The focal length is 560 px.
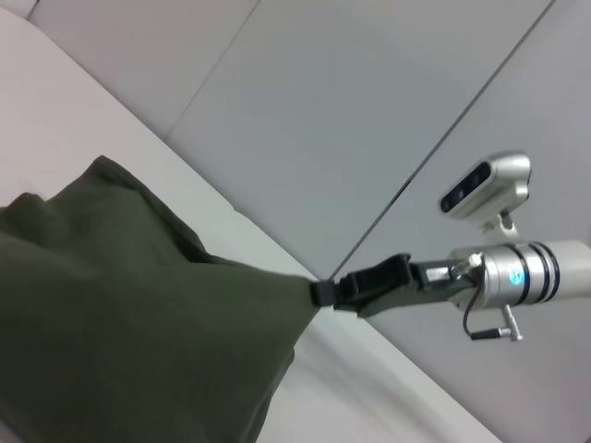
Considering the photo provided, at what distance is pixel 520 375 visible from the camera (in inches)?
30.85

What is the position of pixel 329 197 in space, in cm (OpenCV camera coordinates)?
(6.2, -4.3, 88.1)

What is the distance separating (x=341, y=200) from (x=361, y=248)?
81mm

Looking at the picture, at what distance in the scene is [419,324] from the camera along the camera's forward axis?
83.0 centimetres

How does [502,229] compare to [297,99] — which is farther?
[297,99]

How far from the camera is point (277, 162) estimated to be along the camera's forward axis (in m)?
0.914

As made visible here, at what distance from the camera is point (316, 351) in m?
0.597

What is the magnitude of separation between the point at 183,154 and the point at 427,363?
1.722ft

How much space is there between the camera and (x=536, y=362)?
77.6 cm

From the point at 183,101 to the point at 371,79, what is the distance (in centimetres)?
33.0

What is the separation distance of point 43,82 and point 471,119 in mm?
606

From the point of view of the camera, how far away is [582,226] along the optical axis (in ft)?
2.494

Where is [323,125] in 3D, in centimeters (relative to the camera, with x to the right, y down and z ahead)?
(5.4, -15.8, 88.9)

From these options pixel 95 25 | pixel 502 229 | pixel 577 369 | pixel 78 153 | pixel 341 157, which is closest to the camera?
pixel 502 229

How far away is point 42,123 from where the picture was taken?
643 millimetres

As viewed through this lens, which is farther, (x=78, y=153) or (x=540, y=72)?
(x=540, y=72)

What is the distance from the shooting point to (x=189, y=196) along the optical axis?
0.791 meters

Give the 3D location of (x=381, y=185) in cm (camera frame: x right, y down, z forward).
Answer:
(14.0, -6.2, 85.4)

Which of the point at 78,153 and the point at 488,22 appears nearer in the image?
the point at 78,153

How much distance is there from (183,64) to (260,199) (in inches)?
11.08

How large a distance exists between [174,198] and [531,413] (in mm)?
564

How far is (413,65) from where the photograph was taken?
2.773 feet

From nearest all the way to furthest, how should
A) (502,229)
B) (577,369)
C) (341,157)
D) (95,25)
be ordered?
(502,229) < (577,369) < (341,157) < (95,25)
